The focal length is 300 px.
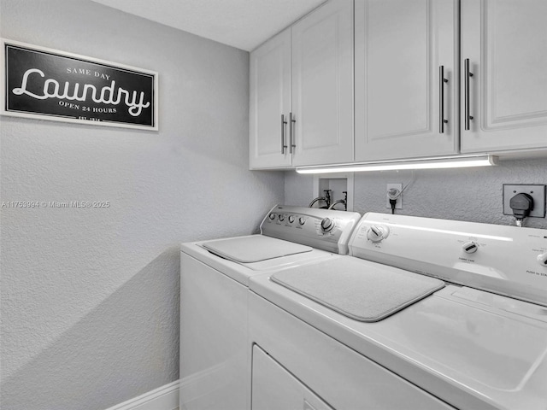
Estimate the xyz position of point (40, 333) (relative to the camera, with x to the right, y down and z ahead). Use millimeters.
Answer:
(-1091, 603, 1393)

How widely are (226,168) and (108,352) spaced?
3.97 feet

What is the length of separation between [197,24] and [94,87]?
65 cm

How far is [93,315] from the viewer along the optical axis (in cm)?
152

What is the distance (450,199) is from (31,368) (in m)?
2.04

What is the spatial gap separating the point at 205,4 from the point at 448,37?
1.11 metres

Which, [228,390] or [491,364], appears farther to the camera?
[228,390]

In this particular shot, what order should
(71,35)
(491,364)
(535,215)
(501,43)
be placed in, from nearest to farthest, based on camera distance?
(491,364) → (501,43) → (535,215) → (71,35)

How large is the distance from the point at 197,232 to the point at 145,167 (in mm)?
481

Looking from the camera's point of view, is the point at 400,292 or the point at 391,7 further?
the point at 391,7

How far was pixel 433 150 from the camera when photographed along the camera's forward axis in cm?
101

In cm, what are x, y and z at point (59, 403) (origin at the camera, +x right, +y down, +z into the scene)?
(-104, 96, 144)

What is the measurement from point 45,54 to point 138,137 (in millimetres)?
510

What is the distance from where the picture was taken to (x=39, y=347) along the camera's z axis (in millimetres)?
1390

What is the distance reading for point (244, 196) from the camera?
199 cm

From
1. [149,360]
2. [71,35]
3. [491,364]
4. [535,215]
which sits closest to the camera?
[491,364]

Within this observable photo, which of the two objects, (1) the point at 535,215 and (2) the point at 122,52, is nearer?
(1) the point at 535,215

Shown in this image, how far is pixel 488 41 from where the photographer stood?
0.88m

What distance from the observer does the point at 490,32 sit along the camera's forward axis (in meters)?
0.88

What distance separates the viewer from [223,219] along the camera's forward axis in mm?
1918

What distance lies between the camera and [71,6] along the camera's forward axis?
55.5 inches

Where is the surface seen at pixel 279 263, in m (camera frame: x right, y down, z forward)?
(0.03, 0.25, 1.29)

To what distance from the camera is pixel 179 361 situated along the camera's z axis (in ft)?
5.90
